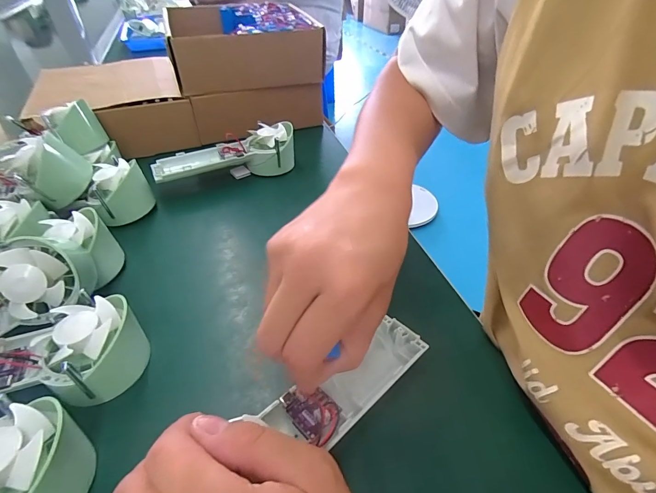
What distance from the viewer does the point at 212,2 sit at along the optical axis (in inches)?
58.87

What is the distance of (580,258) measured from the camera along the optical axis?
0.208 meters

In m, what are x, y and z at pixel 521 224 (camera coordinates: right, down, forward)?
(0.122, -0.014, 0.225)

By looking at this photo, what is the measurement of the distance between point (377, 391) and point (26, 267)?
24.6 cm

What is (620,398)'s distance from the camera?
0.199 meters

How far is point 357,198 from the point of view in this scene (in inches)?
8.40

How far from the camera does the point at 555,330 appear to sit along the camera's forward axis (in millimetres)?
221

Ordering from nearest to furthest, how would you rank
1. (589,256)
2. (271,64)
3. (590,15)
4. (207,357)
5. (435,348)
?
1. (590,15)
2. (589,256)
3. (207,357)
4. (435,348)
5. (271,64)

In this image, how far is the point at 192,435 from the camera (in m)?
0.161

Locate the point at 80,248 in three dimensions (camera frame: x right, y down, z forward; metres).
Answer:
(-0.200, 0.002, 0.287)

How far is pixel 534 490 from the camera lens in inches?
8.77

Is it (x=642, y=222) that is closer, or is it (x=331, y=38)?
(x=642, y=222)

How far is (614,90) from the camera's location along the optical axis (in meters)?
0.180

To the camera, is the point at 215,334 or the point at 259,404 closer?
the point at 259,404

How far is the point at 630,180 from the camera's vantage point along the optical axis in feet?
0.614

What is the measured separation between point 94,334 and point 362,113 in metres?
0.264

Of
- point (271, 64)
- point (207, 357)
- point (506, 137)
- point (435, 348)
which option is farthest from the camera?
point (271, 64)

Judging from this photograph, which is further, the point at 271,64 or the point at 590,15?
the point at 271,64

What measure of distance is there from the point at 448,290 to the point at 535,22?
0.204 metres

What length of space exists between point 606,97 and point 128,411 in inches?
13.34

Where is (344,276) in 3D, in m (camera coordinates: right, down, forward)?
(0.008, 0.014, 0.169)

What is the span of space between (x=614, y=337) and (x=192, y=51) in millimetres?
503

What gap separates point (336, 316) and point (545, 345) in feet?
0.476
